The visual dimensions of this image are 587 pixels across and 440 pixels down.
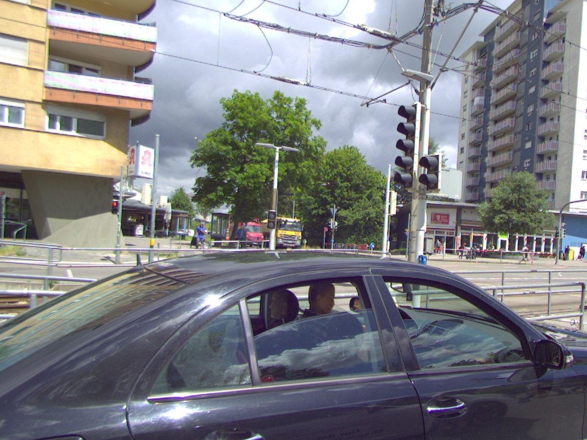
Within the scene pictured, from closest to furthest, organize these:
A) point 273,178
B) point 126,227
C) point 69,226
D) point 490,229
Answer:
point 69,226 < point 273,178 < point 126,227 < point 490,229

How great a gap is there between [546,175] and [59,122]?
6323 centimetres

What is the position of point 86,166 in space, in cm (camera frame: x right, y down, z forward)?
(-1012, -250, 2394)

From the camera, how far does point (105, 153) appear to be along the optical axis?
24262mm

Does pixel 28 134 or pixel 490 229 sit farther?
pixel 490 229

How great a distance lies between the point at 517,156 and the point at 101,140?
66.4m

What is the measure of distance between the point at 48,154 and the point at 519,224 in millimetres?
42802

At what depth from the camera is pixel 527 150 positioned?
2706 inches

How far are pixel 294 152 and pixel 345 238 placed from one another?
30.1 meters

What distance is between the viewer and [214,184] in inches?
1217

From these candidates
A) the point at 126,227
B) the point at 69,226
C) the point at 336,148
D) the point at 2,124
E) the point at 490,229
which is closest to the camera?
the point at 2,124

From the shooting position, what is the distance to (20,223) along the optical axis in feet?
87.2

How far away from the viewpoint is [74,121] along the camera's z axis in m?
29.2

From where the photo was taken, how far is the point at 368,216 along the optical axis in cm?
5883

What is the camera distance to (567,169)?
6067cm

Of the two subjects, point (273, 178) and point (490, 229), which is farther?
point (490, 229)

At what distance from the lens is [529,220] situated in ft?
149

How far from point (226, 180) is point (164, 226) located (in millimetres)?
25736

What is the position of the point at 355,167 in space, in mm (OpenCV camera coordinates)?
(8824, -7094, 63811)

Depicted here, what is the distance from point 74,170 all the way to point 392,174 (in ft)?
71.4

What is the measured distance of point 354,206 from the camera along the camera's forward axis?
59.9 meters

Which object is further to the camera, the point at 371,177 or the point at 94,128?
the point at 371,177

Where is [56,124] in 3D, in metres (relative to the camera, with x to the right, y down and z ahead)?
(-11.36, -4.43, 23.68)
